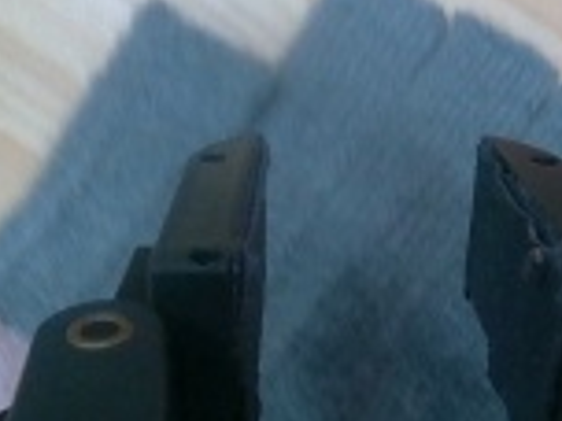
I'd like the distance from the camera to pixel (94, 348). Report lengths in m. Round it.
0.07 m.

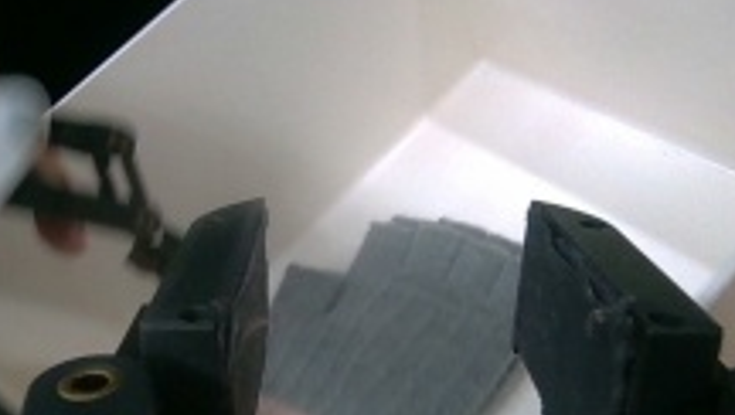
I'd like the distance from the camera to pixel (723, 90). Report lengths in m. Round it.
0.29 m.

